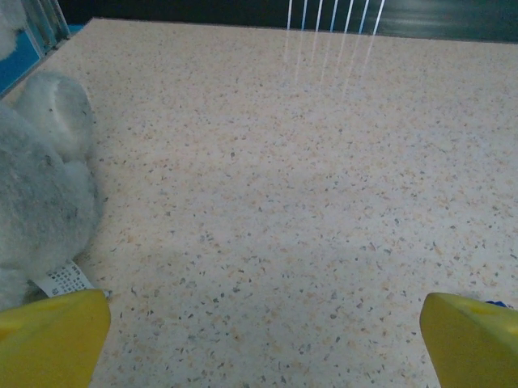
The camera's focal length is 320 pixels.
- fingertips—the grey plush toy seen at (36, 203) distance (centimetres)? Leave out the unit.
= 10.8
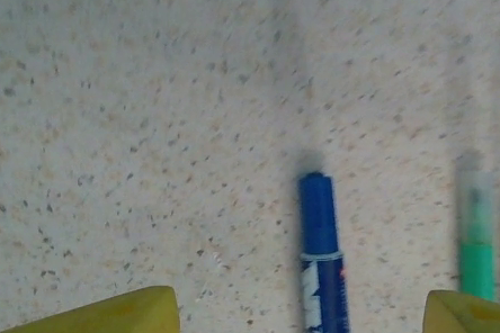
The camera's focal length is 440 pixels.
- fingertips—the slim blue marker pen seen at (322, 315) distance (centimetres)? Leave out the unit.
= 9.7
